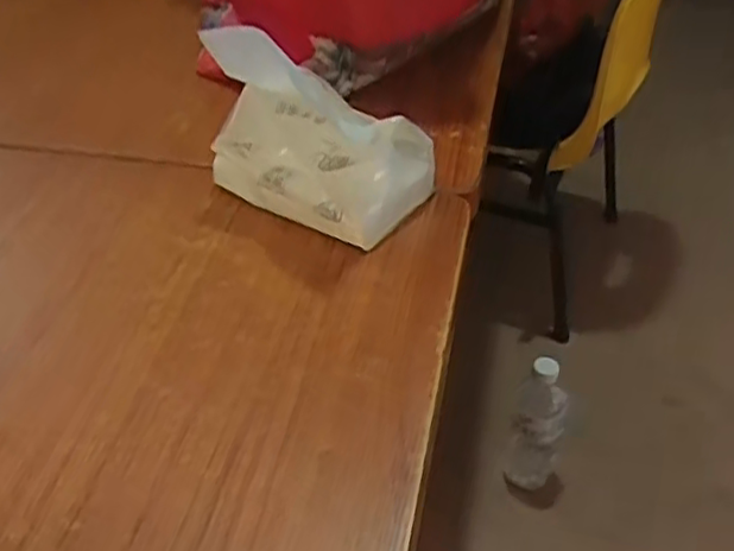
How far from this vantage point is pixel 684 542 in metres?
1.15

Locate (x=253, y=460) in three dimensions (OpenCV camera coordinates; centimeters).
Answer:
(-5.5, 8.9, 37.1)

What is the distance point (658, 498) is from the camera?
1128 millimetres

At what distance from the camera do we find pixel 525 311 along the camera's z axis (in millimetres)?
1222

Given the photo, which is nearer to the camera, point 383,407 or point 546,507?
point 383,407

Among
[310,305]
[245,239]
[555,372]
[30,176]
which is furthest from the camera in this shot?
[555,372]

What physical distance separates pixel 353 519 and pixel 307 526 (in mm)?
21

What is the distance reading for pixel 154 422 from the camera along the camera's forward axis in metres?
0.39

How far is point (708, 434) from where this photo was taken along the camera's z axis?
1.16 m

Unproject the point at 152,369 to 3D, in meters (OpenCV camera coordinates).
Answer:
(-0.116, 0.051, 0.416)

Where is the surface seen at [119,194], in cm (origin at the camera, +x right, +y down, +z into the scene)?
(-17.5, -5.8, 54.3)

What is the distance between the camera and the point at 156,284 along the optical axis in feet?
1.56

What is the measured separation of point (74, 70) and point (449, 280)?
1.347ft

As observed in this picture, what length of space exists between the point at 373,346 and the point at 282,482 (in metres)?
0.10

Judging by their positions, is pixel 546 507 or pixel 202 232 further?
pixel 546 507

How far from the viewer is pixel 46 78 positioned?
671 mm

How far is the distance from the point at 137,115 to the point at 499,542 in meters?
0.74

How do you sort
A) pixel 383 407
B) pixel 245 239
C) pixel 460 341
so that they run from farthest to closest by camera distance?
pixel 460 341
pixel 245 239
pixel 383 407

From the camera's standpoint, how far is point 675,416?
116.1 cm

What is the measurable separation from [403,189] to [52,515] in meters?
0.28

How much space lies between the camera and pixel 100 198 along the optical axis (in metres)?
0.54

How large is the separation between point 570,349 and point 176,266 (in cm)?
88.2

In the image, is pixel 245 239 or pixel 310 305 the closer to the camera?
pixel 310 305
